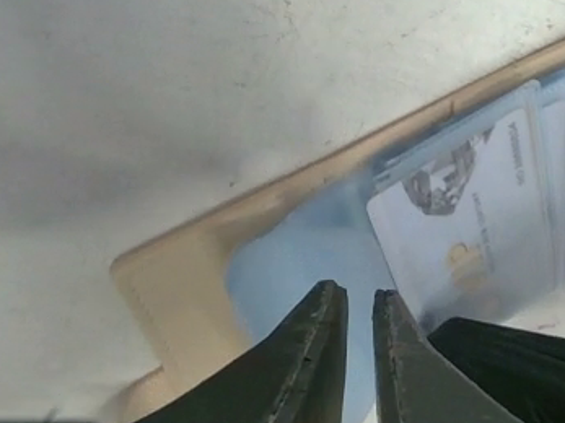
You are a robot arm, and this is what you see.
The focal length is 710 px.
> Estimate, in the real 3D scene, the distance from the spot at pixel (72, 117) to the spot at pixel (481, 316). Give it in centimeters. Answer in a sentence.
Measured in 3D, the distance from the spot at pixel (72, 117) to the spot at pixel (481, 316) is 15.3cm.
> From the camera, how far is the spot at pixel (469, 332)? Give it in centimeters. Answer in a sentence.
The spot at pixel (469, 332) appears at a camera distance of 21.5cm.
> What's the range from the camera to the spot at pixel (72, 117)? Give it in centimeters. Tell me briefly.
The spot at pixel (72, 117) sits 15.3cm from the camera.
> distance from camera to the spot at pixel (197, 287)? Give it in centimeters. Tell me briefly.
The spot at pixel (197, 287) is at a depth of 19.1cm.
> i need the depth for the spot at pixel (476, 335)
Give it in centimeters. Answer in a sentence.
From where the picture was taken, the spot at pixel (476, 335) is about 21.2cm away.
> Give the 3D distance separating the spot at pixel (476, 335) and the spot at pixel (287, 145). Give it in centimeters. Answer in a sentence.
A string stretched from the spot at pixel (476, 335) to the spot at pixel (287, 145) would measure 8.6cm.
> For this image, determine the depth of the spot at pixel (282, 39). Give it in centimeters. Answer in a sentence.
In this image, the depth of the spot at pixel (282, 39) is roughly 16.4cm.
